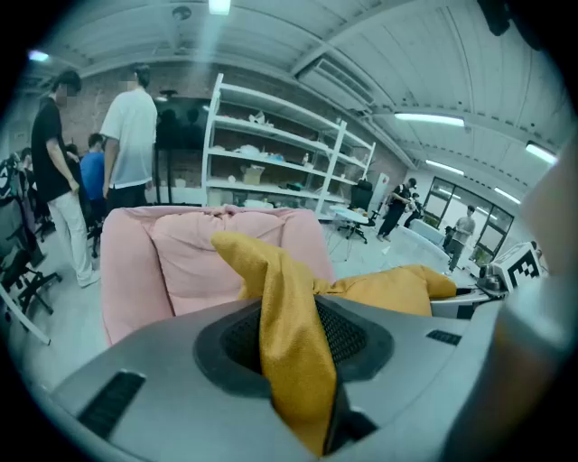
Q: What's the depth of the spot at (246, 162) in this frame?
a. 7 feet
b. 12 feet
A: a
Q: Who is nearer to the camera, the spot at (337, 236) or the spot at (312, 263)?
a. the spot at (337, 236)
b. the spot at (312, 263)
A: b
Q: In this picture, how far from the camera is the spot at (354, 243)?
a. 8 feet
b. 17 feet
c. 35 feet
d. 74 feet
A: a
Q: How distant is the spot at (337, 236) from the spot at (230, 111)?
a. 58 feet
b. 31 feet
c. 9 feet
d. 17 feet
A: c
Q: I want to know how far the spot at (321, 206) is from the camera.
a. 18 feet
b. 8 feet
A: b
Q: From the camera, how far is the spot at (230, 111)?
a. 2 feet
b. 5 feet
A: b
